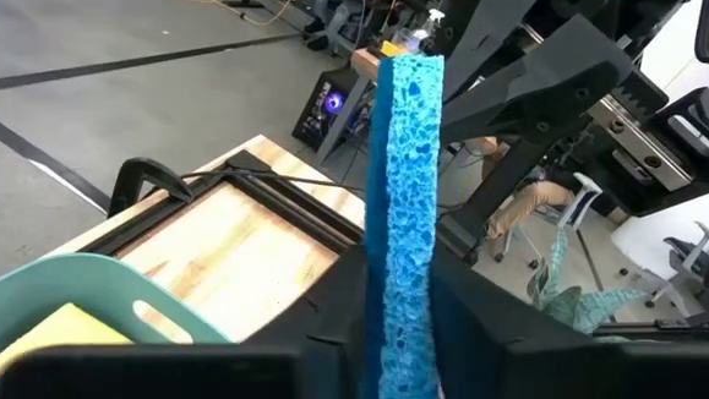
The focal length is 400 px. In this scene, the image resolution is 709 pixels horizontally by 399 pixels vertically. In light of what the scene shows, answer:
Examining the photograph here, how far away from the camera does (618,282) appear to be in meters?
3.287

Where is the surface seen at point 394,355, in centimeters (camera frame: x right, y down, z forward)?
(0.9, 3.5, 8.9)

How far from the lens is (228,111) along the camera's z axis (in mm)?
2655

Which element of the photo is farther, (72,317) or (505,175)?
(505,175)

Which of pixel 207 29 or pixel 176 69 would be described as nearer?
pixel 176 69

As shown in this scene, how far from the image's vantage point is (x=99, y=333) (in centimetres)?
31.6

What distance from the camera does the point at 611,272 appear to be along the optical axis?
337.5cm

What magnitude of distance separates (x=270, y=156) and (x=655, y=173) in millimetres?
670

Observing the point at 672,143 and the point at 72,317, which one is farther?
the point at 72,317

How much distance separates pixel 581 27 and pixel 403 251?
0.116m

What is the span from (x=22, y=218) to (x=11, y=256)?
17.7cm

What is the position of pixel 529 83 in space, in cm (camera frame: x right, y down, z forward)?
(6.5, -4.3, 14.6)

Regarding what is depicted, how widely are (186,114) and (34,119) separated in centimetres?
76.5

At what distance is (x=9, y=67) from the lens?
1.954 meters

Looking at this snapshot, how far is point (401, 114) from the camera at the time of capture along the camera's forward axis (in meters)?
0.098

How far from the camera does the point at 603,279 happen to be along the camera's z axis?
3195 mm

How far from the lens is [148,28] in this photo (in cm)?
302.7

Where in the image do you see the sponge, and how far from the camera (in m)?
[408, 203], 0.093 m
